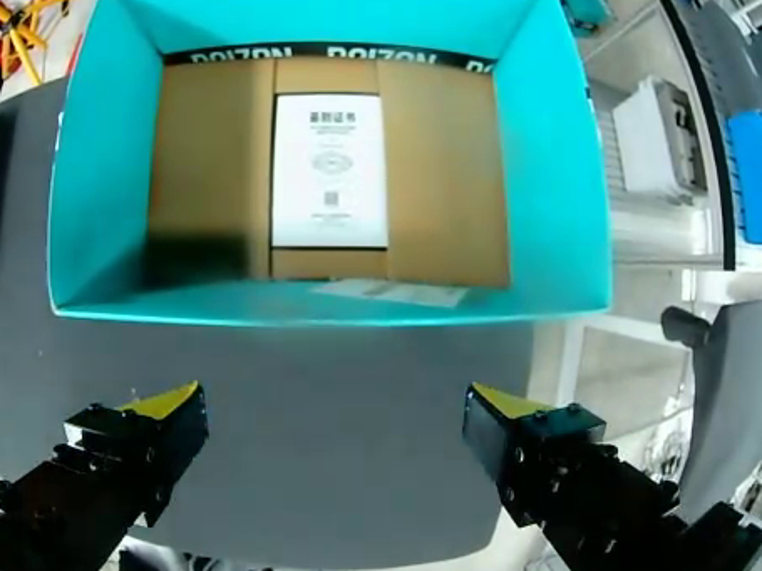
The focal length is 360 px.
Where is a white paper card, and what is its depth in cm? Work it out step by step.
Location: (329, 173)
Edges: (273, 170), (384, 170)
Size in the image = 384 - 273 = 111 px
True size ≈ 11.1 cm
Depth = focal length * true size / size in the image = 360 * 11.1 / 111 = 36.0 cm
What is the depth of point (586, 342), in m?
1.047
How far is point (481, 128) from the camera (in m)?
0.342
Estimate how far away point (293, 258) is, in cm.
34.5
